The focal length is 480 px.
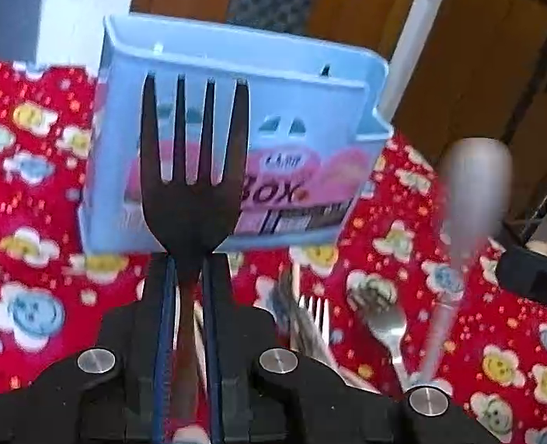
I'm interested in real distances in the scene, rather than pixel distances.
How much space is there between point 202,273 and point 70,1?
1494 mm

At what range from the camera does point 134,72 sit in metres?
0.213

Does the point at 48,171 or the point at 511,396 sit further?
the point at 48,171

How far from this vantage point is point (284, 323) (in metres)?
0.287

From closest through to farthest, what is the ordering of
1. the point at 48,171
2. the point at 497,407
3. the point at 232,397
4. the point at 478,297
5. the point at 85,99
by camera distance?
the point at 232,397, the point at 497,407, the point at 48,171, the point at 478,297, the point at 85,99

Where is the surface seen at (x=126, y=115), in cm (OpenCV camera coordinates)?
(-7.3, -5.3, 22.7)

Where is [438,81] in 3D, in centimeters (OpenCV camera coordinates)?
(48.3, -38.1, 127.6)

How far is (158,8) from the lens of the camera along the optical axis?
1.318 metres

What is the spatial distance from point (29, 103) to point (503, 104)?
39.19 inches

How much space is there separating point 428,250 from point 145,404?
0.343m

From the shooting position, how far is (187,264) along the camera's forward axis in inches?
5.00

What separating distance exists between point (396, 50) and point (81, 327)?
150.9 centimetres

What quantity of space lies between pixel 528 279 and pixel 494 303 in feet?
0.647

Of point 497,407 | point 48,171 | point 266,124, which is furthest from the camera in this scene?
point 48,171

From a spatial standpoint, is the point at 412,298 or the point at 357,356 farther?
the point at 412,298

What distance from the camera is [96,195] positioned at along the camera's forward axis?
0.856ft

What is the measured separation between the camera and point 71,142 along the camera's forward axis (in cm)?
36.5

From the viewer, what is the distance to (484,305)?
0.356 metres

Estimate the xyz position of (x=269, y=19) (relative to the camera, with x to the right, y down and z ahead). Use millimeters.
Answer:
(-1, -624, 1402)

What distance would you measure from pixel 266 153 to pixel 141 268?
98mm

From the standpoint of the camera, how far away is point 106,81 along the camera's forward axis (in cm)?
22.4

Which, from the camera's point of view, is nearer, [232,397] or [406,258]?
[232,397]

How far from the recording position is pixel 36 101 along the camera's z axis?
0.386 m
